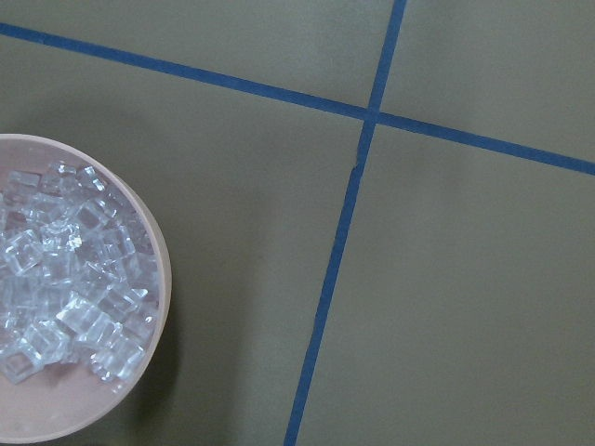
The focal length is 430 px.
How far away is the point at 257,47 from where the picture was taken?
0.363 m

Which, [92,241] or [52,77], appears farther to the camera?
[52,77]

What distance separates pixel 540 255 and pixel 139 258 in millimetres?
324

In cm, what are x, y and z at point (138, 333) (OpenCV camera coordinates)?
(-11.7, 8.1, 31.3)

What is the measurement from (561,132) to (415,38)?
0.145m

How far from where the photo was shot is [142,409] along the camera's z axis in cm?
37.4

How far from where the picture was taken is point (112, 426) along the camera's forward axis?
1.229ft

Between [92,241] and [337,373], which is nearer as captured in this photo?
[92,241]

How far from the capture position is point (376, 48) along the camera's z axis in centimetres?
36.0

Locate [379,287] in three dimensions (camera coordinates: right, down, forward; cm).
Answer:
(6.9, 5.6, 36.6)

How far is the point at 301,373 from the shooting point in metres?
0.370

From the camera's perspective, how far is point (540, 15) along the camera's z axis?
35.6 cm

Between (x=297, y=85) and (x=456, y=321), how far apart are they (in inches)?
9.49

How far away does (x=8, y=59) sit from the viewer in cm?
36.9

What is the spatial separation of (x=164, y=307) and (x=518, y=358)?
0.293m

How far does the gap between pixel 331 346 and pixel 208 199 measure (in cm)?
16.4

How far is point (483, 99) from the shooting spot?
1.178 ft

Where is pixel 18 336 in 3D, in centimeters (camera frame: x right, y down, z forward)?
(-20.9, 8.6, 31.9)

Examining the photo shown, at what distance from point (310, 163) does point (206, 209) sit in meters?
0.096

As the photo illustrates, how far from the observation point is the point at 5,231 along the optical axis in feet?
1.063
